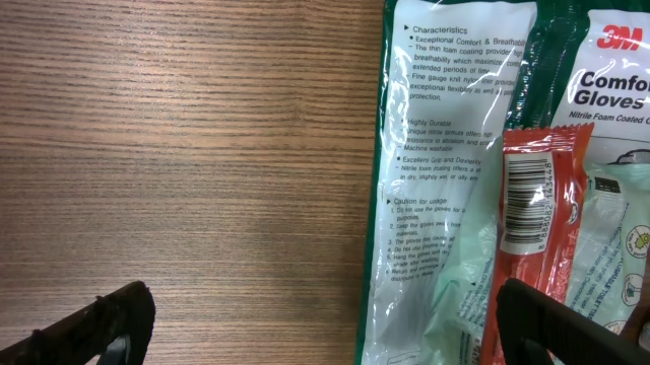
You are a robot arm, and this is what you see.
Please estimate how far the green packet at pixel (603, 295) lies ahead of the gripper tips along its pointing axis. The green packet at pixel (603, 295): 2.4 cm.
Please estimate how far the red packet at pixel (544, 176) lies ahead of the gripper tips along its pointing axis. The red packet at pixel (544, 176): 2.0 cm.
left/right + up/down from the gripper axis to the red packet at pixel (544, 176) The gripper should go 6.8 cm right and 3.0 cm up.
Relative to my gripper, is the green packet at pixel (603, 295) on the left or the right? My answer: right.
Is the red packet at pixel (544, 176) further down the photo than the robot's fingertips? No.
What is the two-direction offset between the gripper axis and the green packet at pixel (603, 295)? Move 10.9 cm right and 2.2 cm down.
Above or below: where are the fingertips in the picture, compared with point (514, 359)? In the picture, the fingertips are above point (514, 359).
